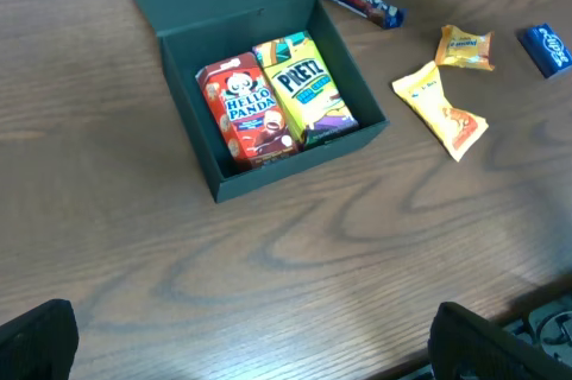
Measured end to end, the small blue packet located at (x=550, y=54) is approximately 7.6 cm.
